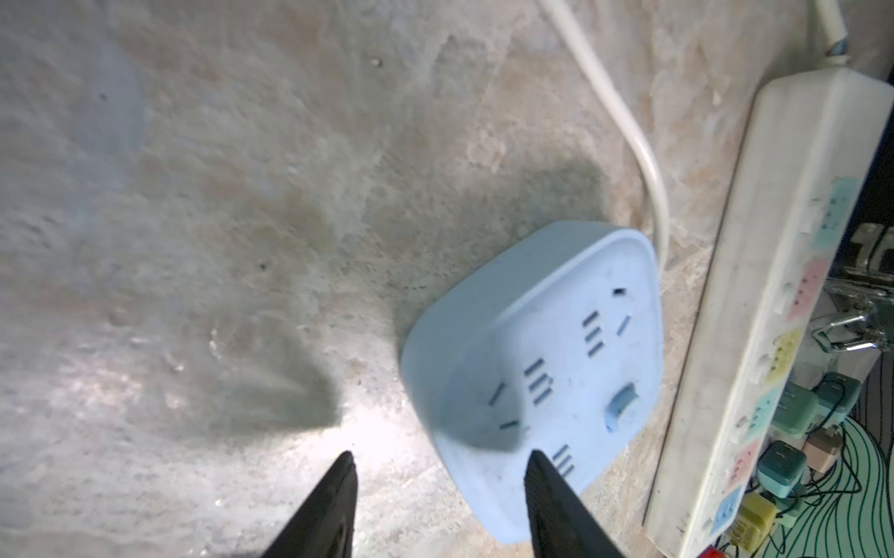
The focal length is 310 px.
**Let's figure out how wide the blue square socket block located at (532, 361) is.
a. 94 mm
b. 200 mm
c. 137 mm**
a

